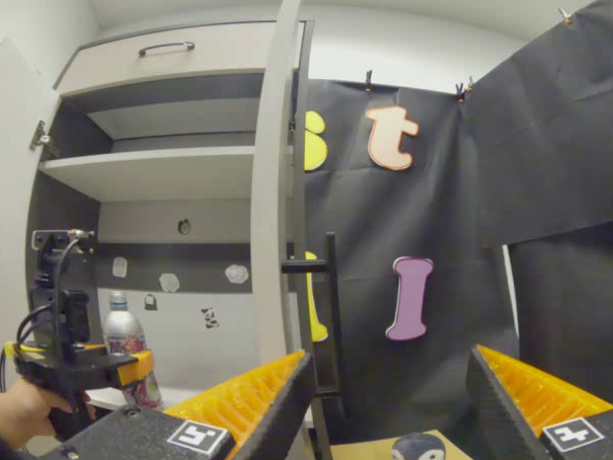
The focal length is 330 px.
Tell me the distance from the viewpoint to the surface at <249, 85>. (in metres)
0.530 metres
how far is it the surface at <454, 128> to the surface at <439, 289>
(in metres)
0.662 metres
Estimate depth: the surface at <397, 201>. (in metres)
0.978 metres
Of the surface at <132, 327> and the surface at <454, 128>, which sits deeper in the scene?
the surface at <454, 128>
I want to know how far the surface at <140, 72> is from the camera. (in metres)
0.464 metres
